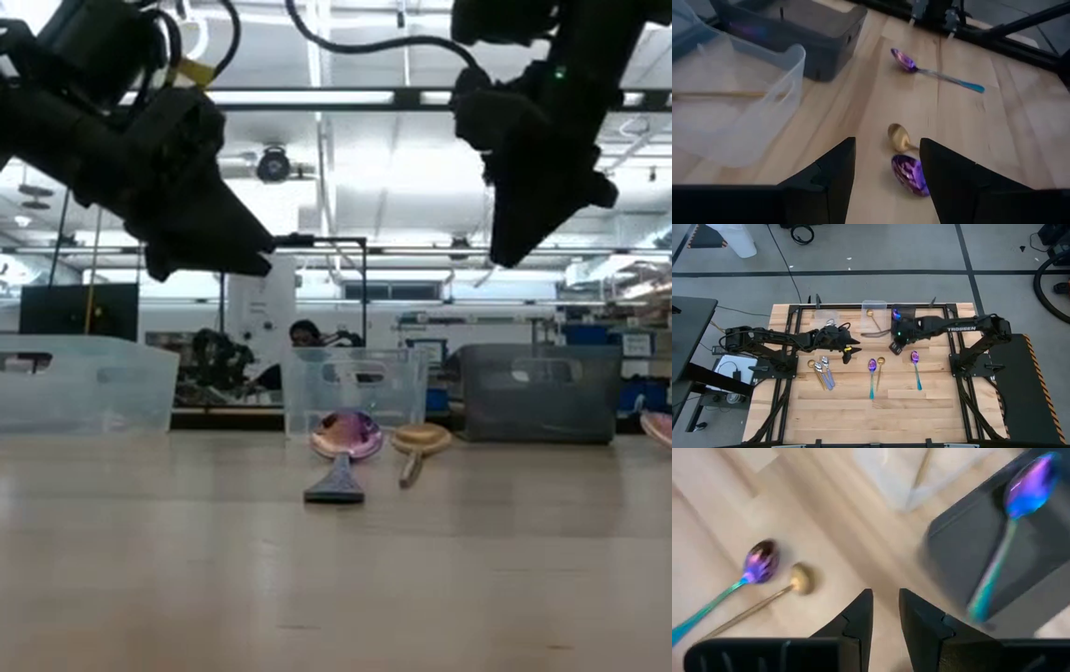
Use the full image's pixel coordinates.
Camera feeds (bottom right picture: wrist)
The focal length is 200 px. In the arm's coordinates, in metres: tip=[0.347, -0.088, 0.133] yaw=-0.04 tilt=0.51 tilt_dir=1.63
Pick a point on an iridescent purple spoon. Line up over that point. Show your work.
Iridescent purple spoon: pixel (1013, 521)
Where the gripper would land: (885, 592)
Offset right in the image ≈ 0.159 m
Offset up in the image ≈ 0.086 m
Image right, in the arm's axes = (cos(yaw), sin(yaw)) = (cos(-0.04), sin(-0.04)) = (0.999, -0.040)
Image up, in the arm's axes = (-sin(yaw), cos(yaw)) = (0.040, 0.999)
Move = offset right · image right + offset up · image up = 0.159 · (0.999, -0.040) + 0.086 · (0.040, 0.999) = (0.162, 0.080) m
Target = tip + move = (0.347, -0.088) + (0.162, 0.080) = (0.509, -0.008) m
Length of the move = √(0.162² + 0.080²) = 0.181 m
Lined up before moving (within 0.02 m)? 0.181 ≥ 0.02, so no
